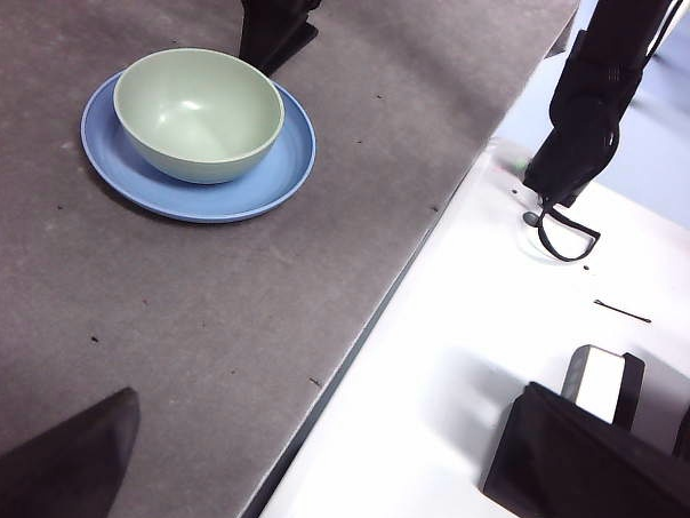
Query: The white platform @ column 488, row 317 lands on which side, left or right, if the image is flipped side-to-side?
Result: left
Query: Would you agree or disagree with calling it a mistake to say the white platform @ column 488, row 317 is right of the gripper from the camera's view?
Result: disagree
